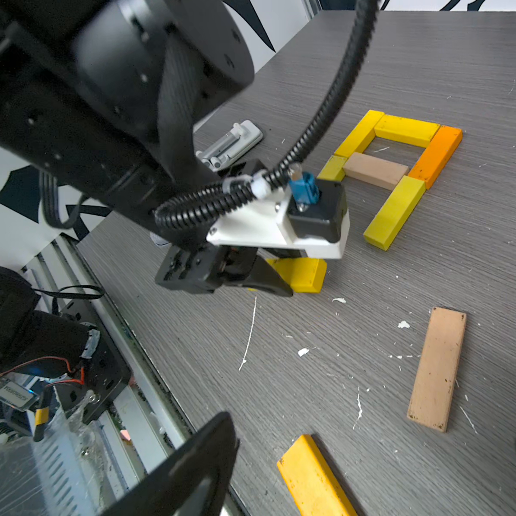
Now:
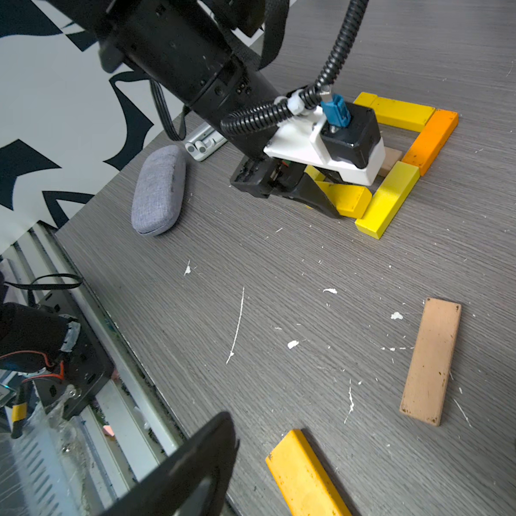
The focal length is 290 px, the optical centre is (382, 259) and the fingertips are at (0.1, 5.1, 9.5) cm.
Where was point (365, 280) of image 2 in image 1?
[372, 290]
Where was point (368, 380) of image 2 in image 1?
[376, 387]
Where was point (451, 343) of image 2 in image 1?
[457, 351]
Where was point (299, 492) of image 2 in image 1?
[309, 495]
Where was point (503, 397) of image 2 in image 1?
[508, 404]
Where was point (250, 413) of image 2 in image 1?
[262, 418]
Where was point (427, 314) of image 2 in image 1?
[433, 323]
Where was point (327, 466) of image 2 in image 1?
[337, 471]
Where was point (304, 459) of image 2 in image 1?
[314, 463]
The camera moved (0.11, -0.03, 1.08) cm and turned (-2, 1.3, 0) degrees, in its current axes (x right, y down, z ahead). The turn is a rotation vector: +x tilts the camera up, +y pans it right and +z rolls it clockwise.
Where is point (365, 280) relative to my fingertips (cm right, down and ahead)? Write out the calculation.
Match in image 1: (372, 290)
Lens distortion: small
With the camera's turn undone = (372, 290) rotated by (2, -1.3, 0) degrees = (365, 280)
Shift in x = 365 - 365 = 0 px, too small to triangulate
Estimated depth ≈ 29.5 cm
Right of the camera ≈ -1.8 cm
Down from the camera ≈ 2.0 cm
Offset = (right, down, depth) - fingertips = (-1.8, 2.0, 29.5) - (0.1, 5.1, 9.5) = (-1.9, -3.1, 20.0) cm
Between the fingers? no
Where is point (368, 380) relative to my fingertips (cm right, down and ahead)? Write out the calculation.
Match in image 1: (376, 387)
Lens distortion: small
With the camera's turn undone = (376, 387) rotated by (2, -1.3, 0) degrees = (370, 375)
Shift in y = 375 - 380 = -5 px, too small to triangulate
Estimated depth ≈ 25.3 cm
Right of the camera ≈ -1.2 cm
Down from the camera ≈ 9.9 cm
Offset = (right, down, depth) - fingertips = (-1.2, 9.9, 25.3) - (0.1, 5.1, 9.5) = (-1.3, 4.8, 15.8) cm
Between the fingers? no
